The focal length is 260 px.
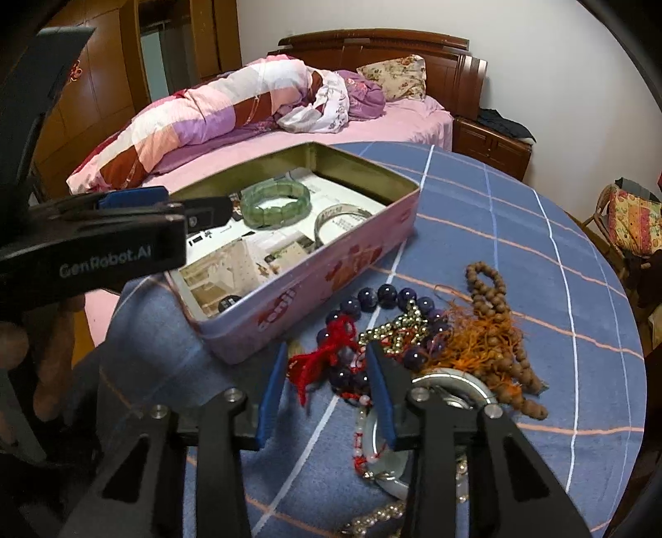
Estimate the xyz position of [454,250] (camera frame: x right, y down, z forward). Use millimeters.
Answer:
(117, -29, 205)

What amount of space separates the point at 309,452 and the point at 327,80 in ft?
4.177

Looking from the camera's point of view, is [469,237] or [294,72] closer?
[469,237]

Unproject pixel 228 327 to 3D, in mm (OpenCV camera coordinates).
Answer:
(-46, 22, 116)

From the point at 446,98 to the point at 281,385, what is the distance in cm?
187.3

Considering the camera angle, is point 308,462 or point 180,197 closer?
point 308,462

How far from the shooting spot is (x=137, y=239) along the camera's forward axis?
68 mm

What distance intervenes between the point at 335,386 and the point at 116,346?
16.3 cm

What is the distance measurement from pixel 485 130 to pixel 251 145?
4.442 feet

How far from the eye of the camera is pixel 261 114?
799mm

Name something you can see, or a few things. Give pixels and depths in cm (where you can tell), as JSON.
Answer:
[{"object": "pale bangle", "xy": [384, 467]}, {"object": "red tassel", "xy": [326, 358], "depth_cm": 13.5}, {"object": "orange tassel", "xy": [476, 343], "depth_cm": 13.2}, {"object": "gold-coloured chain", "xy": [399, 331]}, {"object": "metal ring", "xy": [459, 387]}]

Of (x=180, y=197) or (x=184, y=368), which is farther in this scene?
(x=180, y=197)

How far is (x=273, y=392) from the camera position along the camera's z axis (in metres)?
0.085

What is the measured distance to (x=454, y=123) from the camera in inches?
47.49

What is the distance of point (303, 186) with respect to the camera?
24.0cm

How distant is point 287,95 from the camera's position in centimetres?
79.9

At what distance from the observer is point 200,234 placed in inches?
8.48

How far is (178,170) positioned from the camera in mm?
704
